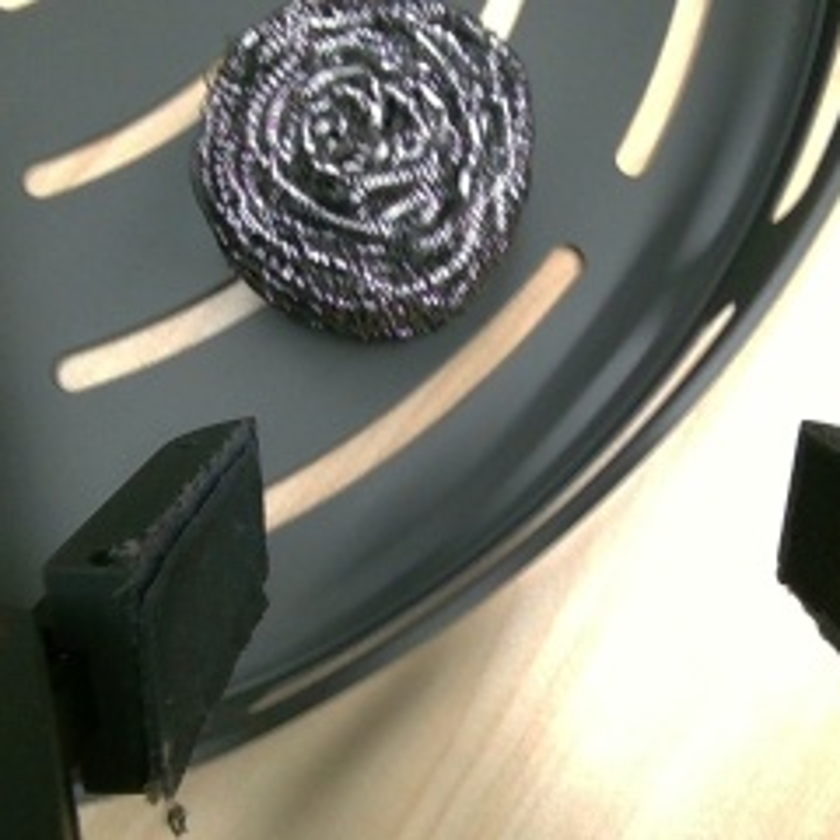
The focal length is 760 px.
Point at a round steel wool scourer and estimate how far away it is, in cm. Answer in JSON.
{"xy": [369, 127], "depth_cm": 12.4}
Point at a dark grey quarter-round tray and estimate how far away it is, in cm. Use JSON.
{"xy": [1, 278], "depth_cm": 15.3}
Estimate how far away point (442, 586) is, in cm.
14.8
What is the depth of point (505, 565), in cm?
14.1
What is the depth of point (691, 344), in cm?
15.9
